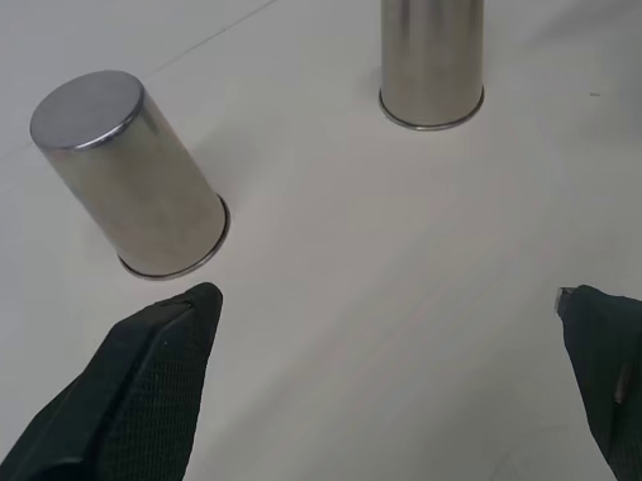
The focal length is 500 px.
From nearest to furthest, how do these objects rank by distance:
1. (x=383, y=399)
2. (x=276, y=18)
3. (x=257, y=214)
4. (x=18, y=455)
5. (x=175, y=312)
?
(x=18, y=455) < (x=175, y=312) < (x=383, y=399) < (x=257, y=214) < (x=276, y=18)

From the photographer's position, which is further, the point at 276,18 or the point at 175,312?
the point at 276,18

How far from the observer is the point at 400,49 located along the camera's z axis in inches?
9.86

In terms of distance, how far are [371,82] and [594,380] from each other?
239mm

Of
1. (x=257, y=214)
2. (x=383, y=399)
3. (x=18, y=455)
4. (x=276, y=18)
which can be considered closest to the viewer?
(x=18, y=455)

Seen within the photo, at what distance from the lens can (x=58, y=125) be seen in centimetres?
19.2

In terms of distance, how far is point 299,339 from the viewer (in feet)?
0.67

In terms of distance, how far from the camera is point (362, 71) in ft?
0.98

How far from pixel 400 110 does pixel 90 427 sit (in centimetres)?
24.4

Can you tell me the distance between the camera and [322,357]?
19.7 centimetres

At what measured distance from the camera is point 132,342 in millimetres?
72

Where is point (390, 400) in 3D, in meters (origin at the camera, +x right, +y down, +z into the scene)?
(0.026, 0.059, 0.181)

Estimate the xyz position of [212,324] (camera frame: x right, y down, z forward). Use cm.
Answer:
(-2.2, 1.7, 10.0)

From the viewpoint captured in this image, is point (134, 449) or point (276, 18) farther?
point (276, 18)

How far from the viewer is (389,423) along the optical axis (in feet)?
0.58

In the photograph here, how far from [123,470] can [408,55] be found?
0.768 feet

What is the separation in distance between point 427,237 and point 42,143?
0.16 meters

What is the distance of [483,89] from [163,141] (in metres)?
0.17

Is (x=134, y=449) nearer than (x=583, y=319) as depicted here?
Yes

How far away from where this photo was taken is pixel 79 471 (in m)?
0.06

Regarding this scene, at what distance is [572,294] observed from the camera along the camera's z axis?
3.68 inches

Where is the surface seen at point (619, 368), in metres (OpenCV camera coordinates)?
(0.047, 0.020, 0.074)
